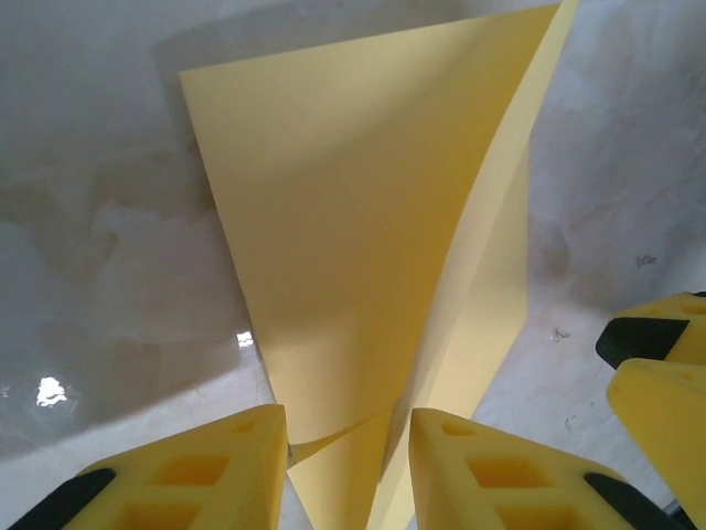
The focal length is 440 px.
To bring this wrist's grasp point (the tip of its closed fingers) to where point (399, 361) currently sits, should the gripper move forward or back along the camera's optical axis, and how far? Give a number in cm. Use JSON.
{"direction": "forward", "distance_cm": 3.7}

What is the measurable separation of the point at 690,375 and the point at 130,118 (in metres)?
0.141

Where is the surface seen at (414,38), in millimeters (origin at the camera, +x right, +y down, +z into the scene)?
(16, -52, 98)

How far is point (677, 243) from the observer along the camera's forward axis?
189mm

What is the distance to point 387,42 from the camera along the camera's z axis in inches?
3.76

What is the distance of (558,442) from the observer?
19.7cm

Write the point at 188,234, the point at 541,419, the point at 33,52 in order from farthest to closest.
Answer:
the point at 541,419
the point at 188,234
the point at 33,52

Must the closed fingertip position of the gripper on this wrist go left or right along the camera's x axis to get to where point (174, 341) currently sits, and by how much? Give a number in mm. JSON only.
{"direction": "left", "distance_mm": 39}

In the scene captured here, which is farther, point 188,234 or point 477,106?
point 477,106

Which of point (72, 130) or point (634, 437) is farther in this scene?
point (634, 437)

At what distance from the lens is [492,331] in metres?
0.147

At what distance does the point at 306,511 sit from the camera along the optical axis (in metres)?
0.134

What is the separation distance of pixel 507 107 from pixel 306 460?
114mm

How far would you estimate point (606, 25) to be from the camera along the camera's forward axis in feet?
0.413

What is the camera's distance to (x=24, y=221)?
0.076m

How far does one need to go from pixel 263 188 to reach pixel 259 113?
15 mm

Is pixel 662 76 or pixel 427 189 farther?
pixel 662 76

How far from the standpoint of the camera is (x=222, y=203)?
0.091m

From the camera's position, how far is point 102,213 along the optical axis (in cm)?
8.1

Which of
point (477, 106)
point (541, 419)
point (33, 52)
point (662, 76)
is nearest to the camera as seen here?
point (33, 52)

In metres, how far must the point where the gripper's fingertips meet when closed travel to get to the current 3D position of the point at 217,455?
0.032

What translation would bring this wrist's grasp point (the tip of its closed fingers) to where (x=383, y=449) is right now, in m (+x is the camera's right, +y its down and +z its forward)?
(0.011, 0.024, 0.046)

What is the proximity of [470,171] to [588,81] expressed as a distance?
0.166 feet

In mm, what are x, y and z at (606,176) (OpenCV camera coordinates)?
(90, -32, 149)

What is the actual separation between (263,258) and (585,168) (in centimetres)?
11.2

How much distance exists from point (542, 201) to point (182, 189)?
0.108m

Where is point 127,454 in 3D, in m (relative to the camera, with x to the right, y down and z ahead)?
(-0.035, 0.030, 0.069)
